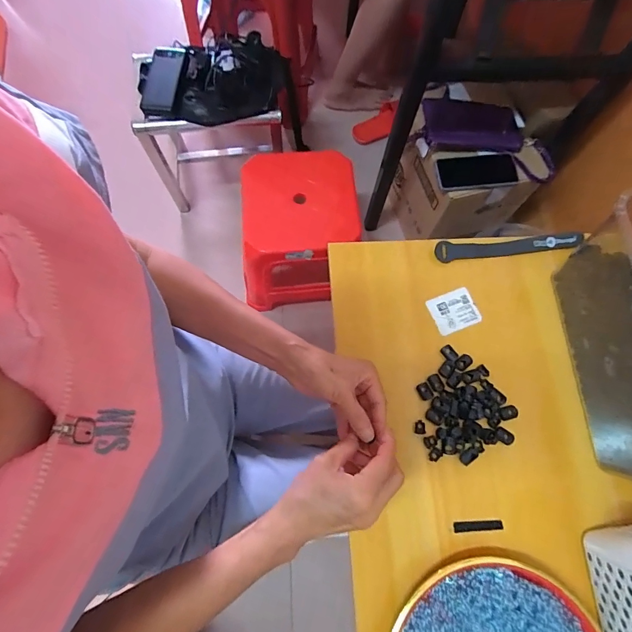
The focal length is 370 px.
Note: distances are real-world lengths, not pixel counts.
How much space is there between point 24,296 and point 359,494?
10.86 inches

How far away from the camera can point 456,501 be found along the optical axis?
41.0 centimetres

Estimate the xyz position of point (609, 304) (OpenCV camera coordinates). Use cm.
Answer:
(34.6, -1.3, 44.0)

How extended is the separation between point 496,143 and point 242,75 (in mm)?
553

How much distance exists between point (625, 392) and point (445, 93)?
0.736 meters

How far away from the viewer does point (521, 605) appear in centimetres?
36.6

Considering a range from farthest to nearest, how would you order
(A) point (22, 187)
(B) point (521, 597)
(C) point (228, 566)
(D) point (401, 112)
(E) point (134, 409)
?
(D) point (401, 112) > (B) point (521, 597) > (C) point (228, 566) > (E) point (134, 409) > (A) point (22, 187)

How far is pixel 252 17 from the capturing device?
125.5cm

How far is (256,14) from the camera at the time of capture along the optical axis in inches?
48.96

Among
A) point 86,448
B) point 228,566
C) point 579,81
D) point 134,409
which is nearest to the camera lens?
point 86,448

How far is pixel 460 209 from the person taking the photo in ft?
3.038

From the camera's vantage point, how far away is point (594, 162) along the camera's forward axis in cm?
82.3

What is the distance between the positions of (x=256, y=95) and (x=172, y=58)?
206 millimetres

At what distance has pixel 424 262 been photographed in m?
0.493

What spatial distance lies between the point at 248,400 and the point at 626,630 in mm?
446

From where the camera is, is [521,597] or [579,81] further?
[579,81]

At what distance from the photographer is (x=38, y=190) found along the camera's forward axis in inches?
7.92

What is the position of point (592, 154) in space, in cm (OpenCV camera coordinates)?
(60.1, -35.1, 81.4)

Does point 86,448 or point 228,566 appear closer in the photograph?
point 86,448

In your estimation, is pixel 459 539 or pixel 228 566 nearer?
pixel 228 566

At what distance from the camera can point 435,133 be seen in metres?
0.817

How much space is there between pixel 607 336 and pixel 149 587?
1.796 feet

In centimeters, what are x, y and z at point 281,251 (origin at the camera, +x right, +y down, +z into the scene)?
(-7.1, -13.2, 76.4)
